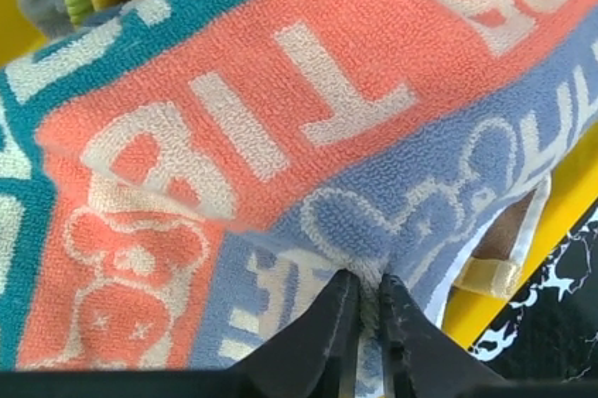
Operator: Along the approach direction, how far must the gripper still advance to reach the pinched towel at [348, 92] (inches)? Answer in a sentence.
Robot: In the gripper's forward direction, the gap from the tips to the pinched towel at [348, 92] measures 1.5 in.
